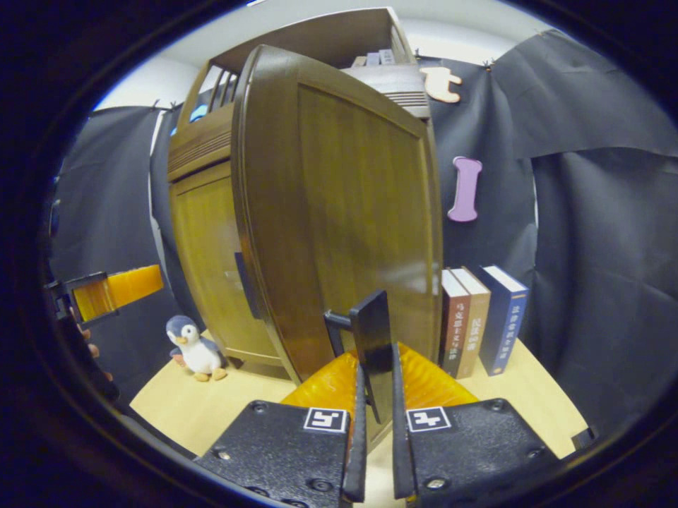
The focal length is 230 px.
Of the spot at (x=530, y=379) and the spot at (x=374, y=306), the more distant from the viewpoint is the spot at (x=530, y=379).
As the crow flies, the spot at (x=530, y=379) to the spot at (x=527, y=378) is 1 centimeter.
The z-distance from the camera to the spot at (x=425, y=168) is 27 centimeters.
